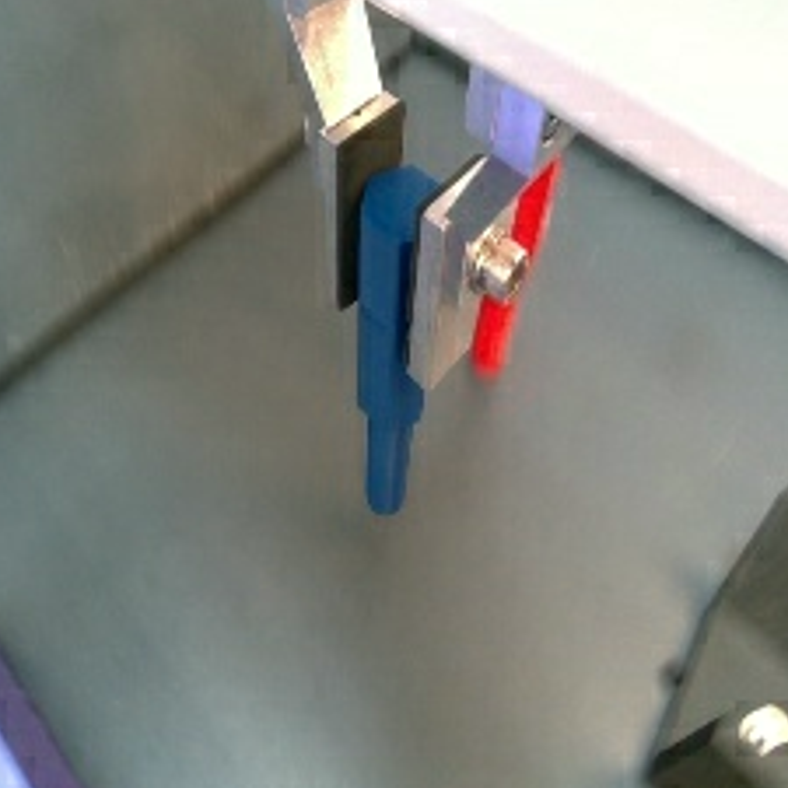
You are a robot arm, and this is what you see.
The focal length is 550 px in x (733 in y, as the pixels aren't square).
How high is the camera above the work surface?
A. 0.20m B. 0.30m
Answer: A
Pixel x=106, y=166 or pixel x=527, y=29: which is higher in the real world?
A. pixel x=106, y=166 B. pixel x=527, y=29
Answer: B
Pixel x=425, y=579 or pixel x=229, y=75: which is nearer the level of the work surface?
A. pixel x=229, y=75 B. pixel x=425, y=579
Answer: B
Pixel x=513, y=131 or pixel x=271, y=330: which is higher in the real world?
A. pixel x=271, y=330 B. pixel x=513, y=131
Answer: B
